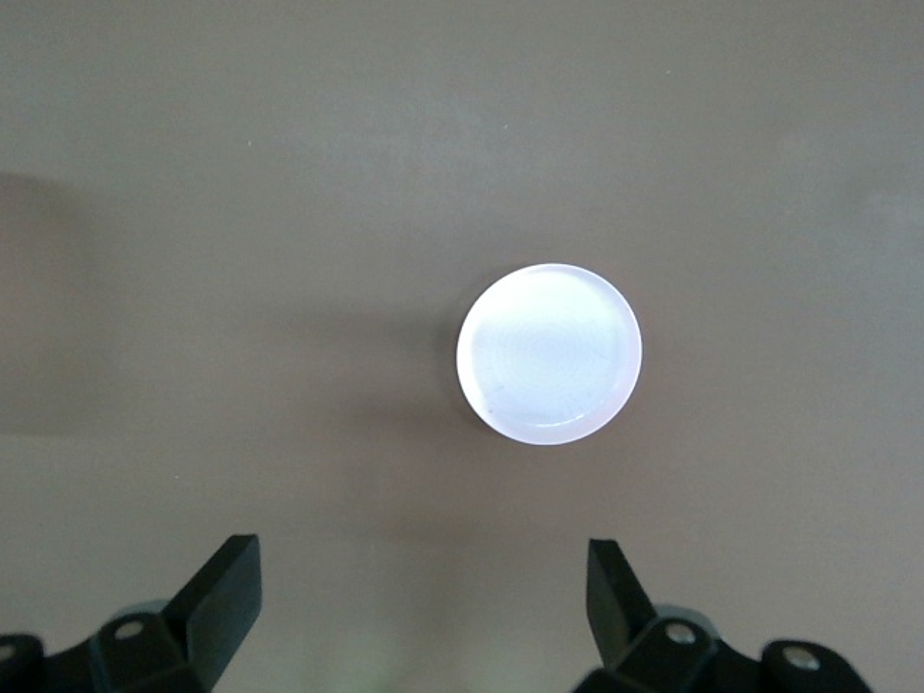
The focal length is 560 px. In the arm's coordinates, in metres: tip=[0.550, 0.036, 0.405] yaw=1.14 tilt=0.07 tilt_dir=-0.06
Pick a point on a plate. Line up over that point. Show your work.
Plate: pixel (549, 351)
Spot straight below the gripper: (440, 334)
Error right in the image ≈ 0.110 m
Error up in the image ≈ -0.020 m
Image right, in the arm's axes = (cos(yaw), sin(yaw)) = (cos(1.14), sin(1.14)) = (0.418, 0.909)
Image up, in the arm's axes = (-sin(yaw), cos(yaw)) = (-0.909, 0.418)
Move = error right * image right + error up * image up = 0.110 * (0.418, 0.909) + (-0.020) * (-0.909, 0.418) = (0.064, 0.092) m
New position = tip + move = (0.550, 0.036) + (0.064, 0.092) = (0.614, 0.128) m
Distance to move = sqrt(0.064^2 + 0.092^2) = 0.112 m
Lined up to begin with (within 0.02 m)? 0.112 >= 0.02, so no
